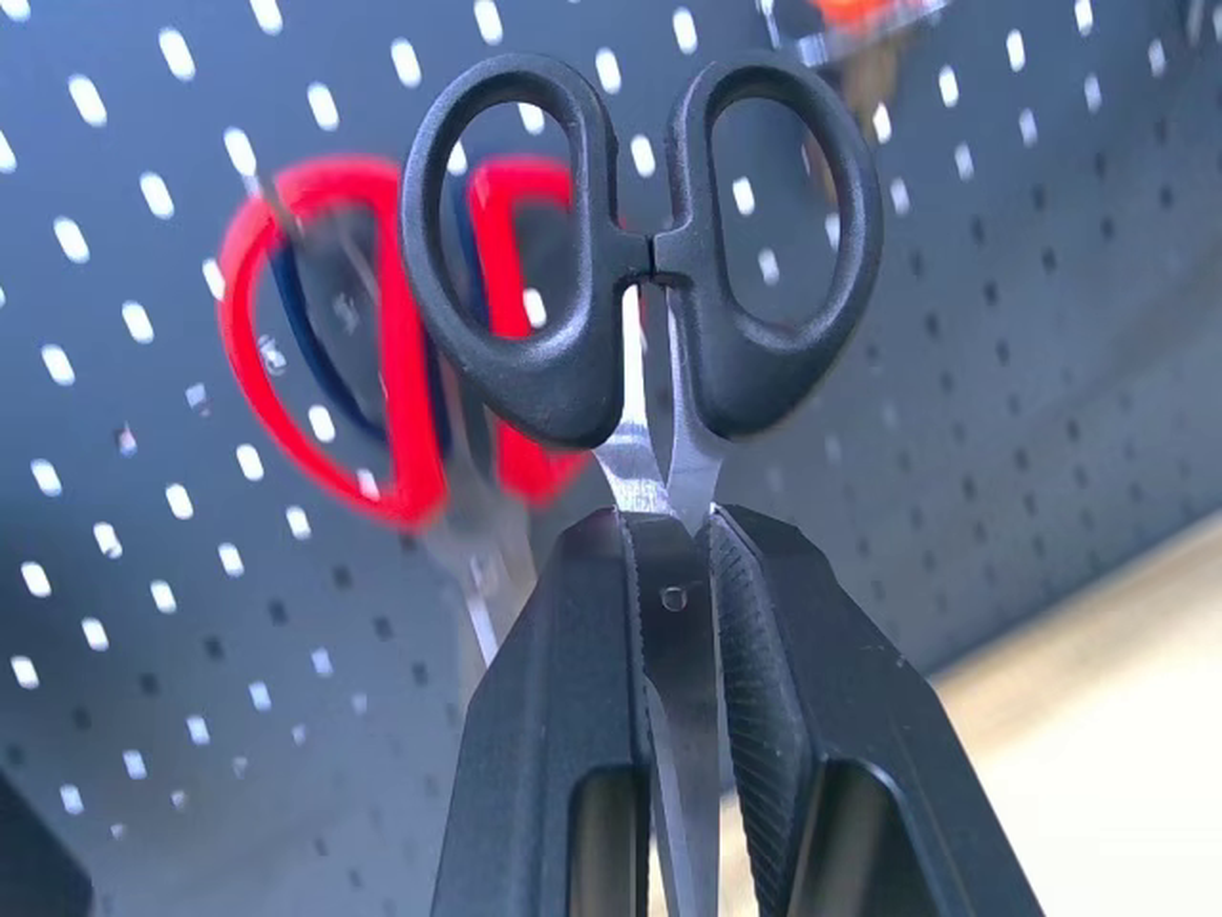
(1) How much jaw opening does the handle at pixel (753,367) require?
Solution: It's about 28 mm across.
(2) Estimate the true distance between the handle at pixel (753,367) and the small scissors at pixel (608,654).
Solution: 38 mm
(3) Depth to the small scissors at pixel (608,654), please.
Solution: Estimated at 68 mm.
(4) What is the longest measurement of the handle at pixel (753,367)?
Solution: It comes to about 46 mm.
